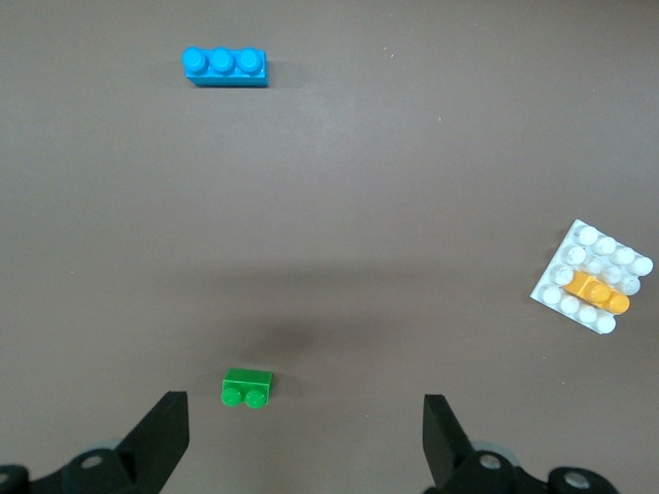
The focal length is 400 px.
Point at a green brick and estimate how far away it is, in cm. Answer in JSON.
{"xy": [243, 385], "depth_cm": 53.8}
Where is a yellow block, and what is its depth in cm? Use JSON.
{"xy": [587, 287], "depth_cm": 53.2}
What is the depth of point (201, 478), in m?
0.601
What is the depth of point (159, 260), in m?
0.541
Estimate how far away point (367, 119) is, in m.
0.524
